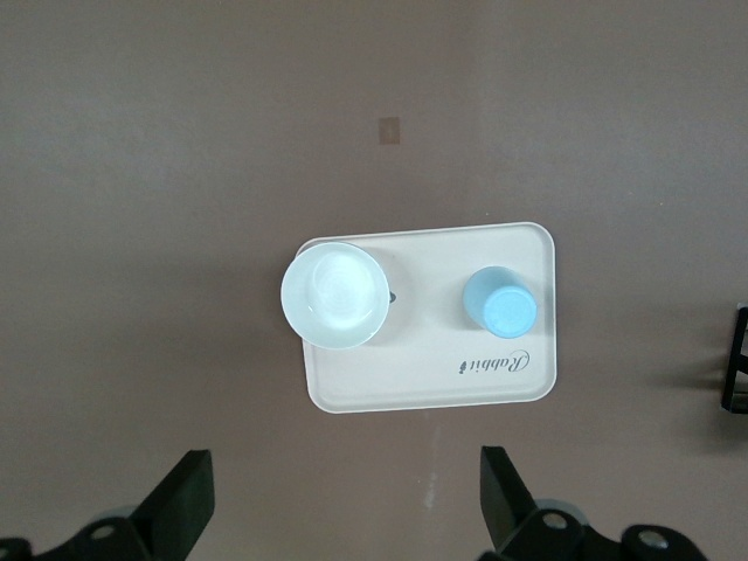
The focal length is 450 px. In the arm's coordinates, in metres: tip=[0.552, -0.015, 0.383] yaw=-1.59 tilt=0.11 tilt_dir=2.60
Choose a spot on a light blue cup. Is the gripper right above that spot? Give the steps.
Light blue cup: pixel (497, 298)
Spot straight below the gripper: (384, 287)
Gap right in the picture ≈ 0.114 m
Gap up in the picture ≈ -0.006 m
Picture right, in the arm's axes = (cos(yaw), sin(yaw)) = (cos(-1.59), sin(-1.59)) = (-0.019, -1.000)
Picture up, in the arm's axes = (-sin(yaw), cos(yaw)) = (1.000, -0.019)
Move = gap right × picture right + gap up × picture up = 0.114 × (-0.019, -1.000) + (-0.006) × (1.000, -0.019) = (-0.008, -0.114) m
Target = tip + move = (0.552, -0.015) + (-0.008, -0.114) = (0.544, -0.129) m
Distance to move = √((-0.008)² + (-0.114)²) = 0.114 m
Lined up (within 0.02 m)? 0.114 ≥ 0.02, so no
